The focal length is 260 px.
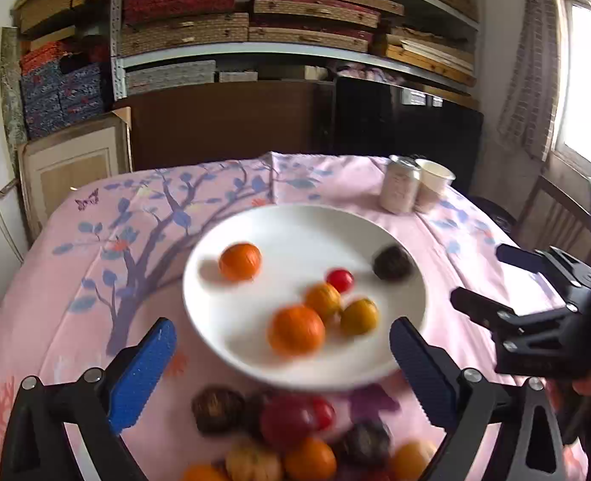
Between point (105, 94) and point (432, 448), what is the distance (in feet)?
4.637

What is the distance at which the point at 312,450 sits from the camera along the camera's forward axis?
0.131 m

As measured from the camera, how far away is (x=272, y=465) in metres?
0.123

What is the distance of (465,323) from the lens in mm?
257

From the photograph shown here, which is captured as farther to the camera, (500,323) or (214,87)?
(214,87)

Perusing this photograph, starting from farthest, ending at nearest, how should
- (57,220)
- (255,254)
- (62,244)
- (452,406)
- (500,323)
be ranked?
(57,220), (62,244), (255,254), (500,323), (452,406)

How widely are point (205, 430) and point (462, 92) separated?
181.1cm

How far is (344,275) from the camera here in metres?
0.266

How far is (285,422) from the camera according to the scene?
131 millimetres

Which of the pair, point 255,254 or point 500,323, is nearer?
point 500,323

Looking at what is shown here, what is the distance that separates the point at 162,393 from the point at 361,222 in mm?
307

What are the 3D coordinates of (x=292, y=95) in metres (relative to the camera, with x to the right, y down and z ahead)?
(-0.005, -0.611, 0.992)

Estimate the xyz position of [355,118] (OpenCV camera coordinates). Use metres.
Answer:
(0.260, -0.518, 1.014)

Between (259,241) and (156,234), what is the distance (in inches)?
6.00

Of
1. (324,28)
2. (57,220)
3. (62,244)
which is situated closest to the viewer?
(62,244)

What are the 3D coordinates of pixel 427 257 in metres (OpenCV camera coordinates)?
(0.192, 0.024, 0.347)

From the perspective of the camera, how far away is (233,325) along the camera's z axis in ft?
0.762

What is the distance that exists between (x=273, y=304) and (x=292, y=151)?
97.4 centimetres

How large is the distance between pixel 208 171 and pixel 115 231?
225 millimetres

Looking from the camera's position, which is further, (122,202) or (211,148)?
(211,148)

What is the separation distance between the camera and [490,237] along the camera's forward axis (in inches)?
15.24

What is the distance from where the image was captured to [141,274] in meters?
0.278

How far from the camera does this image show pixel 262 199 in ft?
1.411
